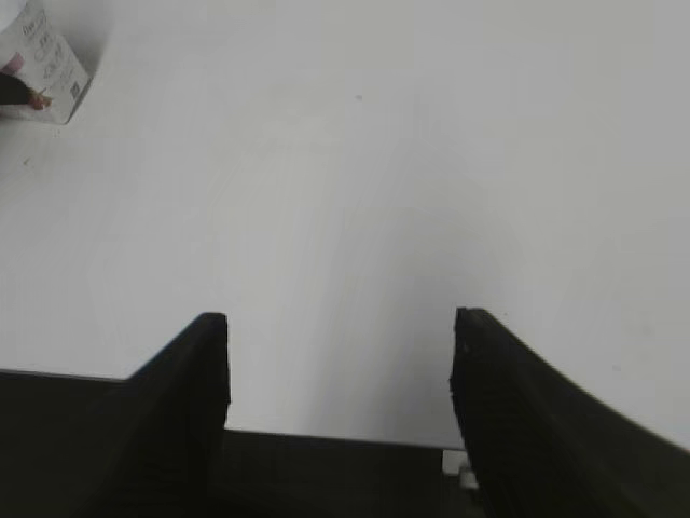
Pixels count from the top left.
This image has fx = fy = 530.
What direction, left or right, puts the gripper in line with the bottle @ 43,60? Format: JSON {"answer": "left"}
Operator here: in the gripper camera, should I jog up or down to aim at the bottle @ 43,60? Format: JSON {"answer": "up"}
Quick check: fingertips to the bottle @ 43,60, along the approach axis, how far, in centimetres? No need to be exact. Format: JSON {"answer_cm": 30}
